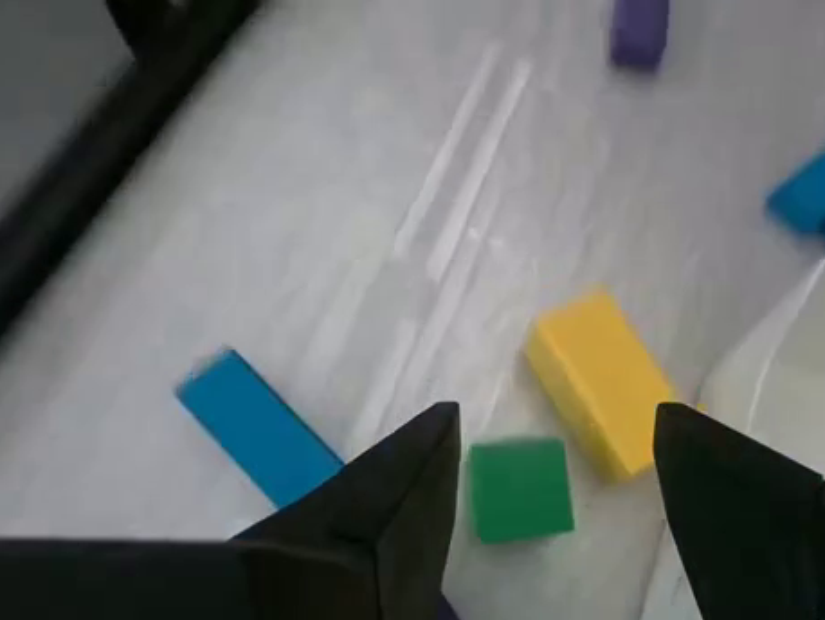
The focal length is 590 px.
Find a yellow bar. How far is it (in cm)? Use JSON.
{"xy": [598, 382], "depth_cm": 19.5}
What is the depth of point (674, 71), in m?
0.293
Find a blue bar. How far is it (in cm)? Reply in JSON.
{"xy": [256, 428], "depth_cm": 19.3}
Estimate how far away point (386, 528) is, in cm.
6.4
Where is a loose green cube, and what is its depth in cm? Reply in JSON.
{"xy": [519, 487], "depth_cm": 18.1}
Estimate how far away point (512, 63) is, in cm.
28.3
